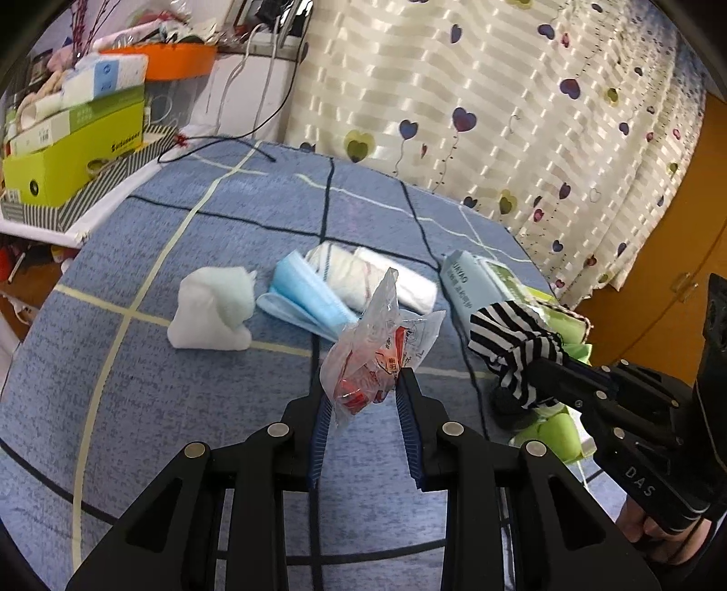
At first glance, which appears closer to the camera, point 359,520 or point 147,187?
point 359,520

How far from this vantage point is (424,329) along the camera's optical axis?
13.1 cm

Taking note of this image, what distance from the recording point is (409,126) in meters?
0.507

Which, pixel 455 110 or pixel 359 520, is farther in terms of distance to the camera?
pixel 455 110

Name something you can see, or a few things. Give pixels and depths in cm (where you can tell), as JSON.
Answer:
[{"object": "wooden wardrobe", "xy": [659, 255]}, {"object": "blue worktop", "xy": [182, 387], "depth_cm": 16.0}]

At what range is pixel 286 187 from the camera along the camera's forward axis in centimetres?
38.6

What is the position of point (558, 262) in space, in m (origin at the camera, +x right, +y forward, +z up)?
(0.782, 0.899, 0.167)

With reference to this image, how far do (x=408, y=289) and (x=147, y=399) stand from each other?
26.3cm

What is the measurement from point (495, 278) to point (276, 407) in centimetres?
26.4

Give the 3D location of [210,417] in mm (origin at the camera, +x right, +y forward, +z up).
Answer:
(-101, 156, -75)

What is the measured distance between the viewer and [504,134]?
1.759ft

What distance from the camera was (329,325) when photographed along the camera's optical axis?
0.216 meters

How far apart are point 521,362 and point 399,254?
248 mm

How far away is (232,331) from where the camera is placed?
182mm

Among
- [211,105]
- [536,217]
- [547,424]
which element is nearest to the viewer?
[547,424]

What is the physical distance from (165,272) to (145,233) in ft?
0.232

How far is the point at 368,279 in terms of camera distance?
24.8 cm

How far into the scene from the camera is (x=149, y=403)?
14.1 cm
